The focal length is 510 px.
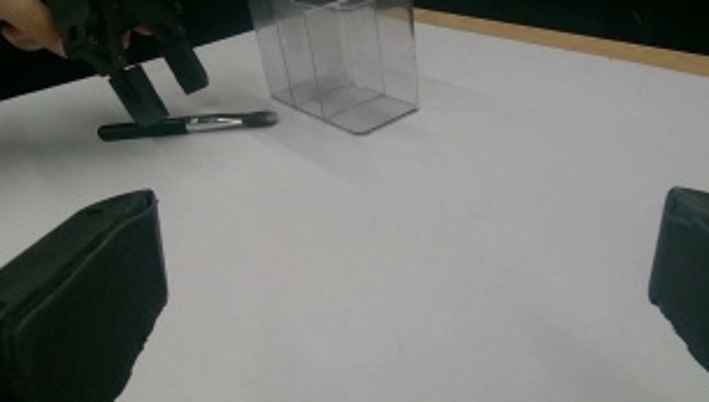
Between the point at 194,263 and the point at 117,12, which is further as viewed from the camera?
the point at 117,12

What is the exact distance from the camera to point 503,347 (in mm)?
184

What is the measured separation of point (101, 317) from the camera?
69mm

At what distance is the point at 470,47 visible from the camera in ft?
1.54

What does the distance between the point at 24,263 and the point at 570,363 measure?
0.17 m

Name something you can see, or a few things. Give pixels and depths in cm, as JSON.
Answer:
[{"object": "box", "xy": [340, 38], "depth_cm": 30.8}, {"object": "brush", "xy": [184, 126], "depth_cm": 38.1}]

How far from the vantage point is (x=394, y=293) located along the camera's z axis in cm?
21.4

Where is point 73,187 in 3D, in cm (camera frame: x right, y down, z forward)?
(-18.6, -0.9, 33.5)

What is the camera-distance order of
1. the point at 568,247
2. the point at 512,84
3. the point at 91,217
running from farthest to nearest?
the point at 512,84
the point at 568,247
the point at 91,217

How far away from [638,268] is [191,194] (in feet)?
0.78

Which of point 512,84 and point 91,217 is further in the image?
point 512,84

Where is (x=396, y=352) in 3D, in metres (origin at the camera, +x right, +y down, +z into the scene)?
(0.015, 0.055, 0.189)

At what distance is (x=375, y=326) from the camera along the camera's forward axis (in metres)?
0.20

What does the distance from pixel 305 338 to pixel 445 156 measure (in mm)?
151

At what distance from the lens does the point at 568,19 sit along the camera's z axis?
120.1 centimetres

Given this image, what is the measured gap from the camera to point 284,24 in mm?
350

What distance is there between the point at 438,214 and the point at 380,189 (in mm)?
41

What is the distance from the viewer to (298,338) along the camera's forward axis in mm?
200
